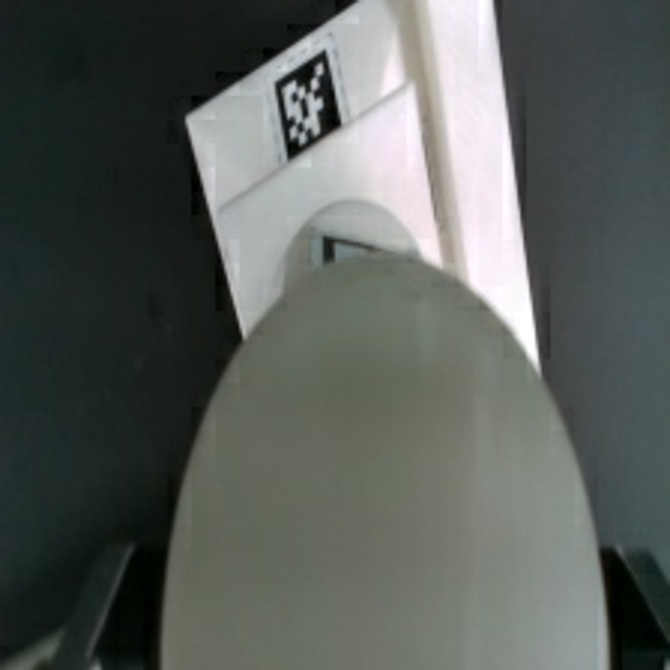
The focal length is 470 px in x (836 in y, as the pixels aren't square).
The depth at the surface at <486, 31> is 16 cm.
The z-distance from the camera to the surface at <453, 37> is 16 cm.
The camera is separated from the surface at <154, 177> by 19 cm.
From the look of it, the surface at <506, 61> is 19 cm from the camera.
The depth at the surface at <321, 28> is 17 cm.
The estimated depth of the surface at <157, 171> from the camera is 19 cm.
